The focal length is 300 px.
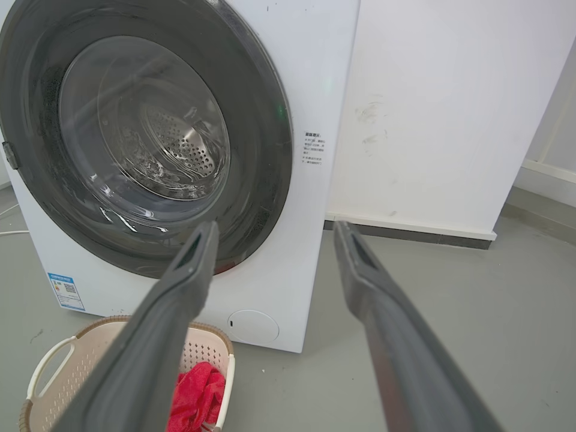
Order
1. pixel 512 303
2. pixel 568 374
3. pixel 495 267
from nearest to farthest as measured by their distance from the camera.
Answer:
pixel 568 374
pixel 512 303
pixel 495 267

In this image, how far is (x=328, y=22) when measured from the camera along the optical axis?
0.360 metres

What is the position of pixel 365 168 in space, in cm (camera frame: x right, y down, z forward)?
(26.8, -16.7, 105.4)

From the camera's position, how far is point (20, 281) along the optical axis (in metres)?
0.818

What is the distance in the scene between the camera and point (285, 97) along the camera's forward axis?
378mm

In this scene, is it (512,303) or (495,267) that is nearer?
(512,303)

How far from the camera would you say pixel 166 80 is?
448 mm

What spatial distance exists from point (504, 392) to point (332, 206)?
70.6 cm

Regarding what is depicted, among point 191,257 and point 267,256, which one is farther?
point 267,256

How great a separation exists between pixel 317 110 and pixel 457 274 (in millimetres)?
871

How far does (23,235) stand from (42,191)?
0.736 metres

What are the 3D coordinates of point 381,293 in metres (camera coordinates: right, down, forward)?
(0.025, 0.021, 0.081)

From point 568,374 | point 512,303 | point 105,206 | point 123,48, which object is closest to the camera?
point 123,48

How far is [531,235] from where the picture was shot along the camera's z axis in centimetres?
128.2

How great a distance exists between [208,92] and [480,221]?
106.8cm

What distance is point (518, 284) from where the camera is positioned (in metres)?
0.994

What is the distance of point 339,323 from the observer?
79.8 centimetres

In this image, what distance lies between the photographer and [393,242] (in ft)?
3.777

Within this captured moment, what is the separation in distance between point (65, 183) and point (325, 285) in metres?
0.715

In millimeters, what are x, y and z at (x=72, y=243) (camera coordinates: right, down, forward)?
(-453, 57, 591)

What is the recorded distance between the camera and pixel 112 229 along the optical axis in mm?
529

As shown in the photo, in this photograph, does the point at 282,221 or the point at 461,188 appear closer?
the point at 282,221

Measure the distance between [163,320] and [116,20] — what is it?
45.5 cm
